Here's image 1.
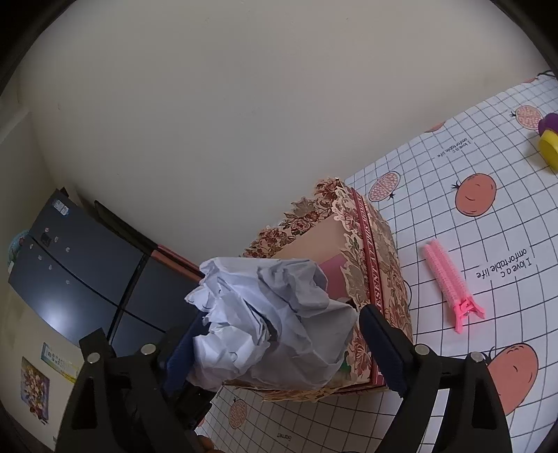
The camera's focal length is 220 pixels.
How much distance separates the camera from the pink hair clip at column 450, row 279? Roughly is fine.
~153 mm
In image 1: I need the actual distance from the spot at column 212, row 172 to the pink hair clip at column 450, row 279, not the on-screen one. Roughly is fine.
~704 mm
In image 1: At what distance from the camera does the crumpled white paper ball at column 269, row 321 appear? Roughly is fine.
~95 mm
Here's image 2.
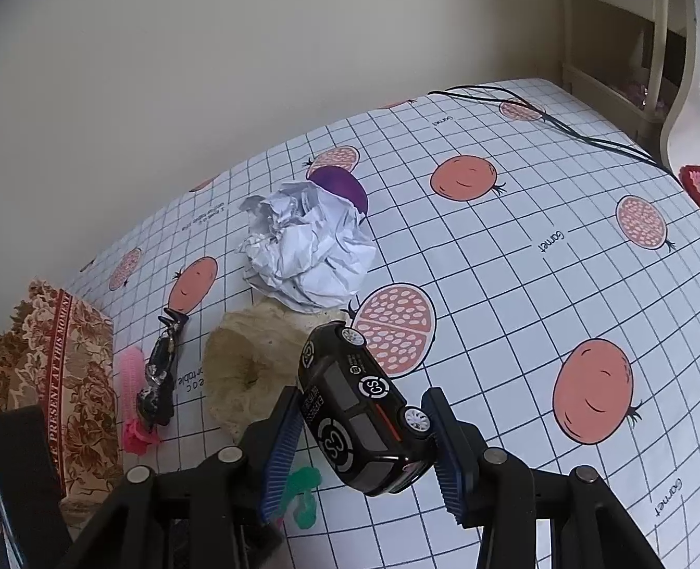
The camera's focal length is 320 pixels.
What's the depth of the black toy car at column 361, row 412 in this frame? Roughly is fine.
~94 mm
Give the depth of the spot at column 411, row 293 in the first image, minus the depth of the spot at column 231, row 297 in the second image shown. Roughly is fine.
-75 mm
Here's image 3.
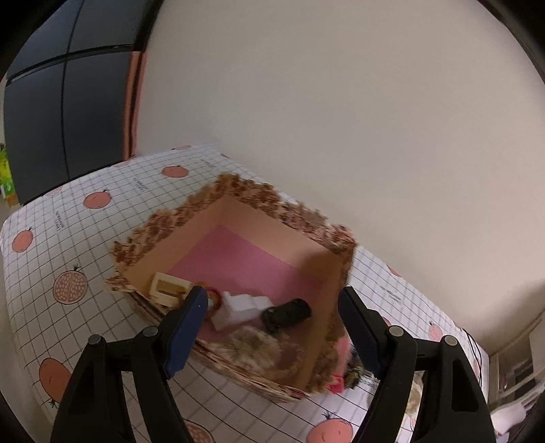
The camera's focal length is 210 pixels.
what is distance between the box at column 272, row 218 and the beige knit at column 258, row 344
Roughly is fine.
~195 mm
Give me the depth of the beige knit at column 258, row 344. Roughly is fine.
~216 mm
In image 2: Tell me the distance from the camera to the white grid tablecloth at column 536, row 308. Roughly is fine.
~196 mm
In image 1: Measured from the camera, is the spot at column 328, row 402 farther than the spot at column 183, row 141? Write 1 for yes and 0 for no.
0
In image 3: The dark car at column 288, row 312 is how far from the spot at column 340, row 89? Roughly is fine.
~513 mm
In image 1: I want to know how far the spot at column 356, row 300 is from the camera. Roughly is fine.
~138 mm
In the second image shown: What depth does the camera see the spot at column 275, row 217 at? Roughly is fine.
~196 mm
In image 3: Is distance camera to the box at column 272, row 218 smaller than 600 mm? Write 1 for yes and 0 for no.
1
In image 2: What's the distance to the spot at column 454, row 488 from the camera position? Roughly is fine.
~66 mm
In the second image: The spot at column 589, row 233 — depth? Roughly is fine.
~212 mm
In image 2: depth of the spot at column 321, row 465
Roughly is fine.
~180 mm
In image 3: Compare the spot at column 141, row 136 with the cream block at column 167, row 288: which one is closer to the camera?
The cream block at column 167, row 288
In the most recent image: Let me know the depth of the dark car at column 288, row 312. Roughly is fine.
~271 mm
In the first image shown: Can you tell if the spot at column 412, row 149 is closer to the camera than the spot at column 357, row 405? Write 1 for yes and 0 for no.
0
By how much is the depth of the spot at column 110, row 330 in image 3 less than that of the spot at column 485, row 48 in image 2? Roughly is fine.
193 mm
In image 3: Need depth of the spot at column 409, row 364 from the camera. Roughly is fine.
~50 mm
